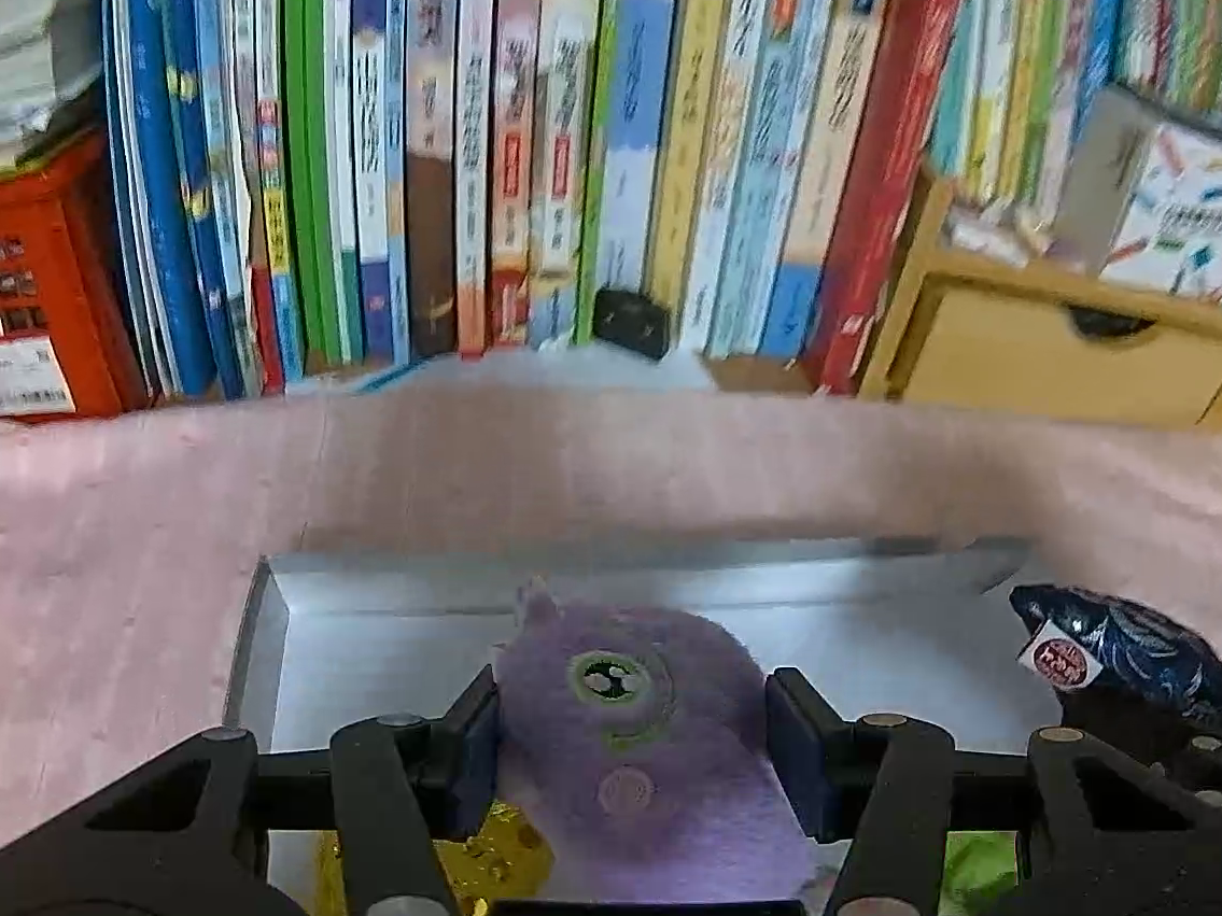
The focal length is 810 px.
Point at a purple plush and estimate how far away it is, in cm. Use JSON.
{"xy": [631, 713], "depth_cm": 12.6}
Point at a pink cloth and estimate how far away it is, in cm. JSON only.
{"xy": [39, 645], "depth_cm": 23.5}
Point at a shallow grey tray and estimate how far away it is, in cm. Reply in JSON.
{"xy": [888, 625], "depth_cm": 29.6}
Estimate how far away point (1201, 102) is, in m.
0.351
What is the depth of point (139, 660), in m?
0.242
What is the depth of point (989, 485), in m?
0.368
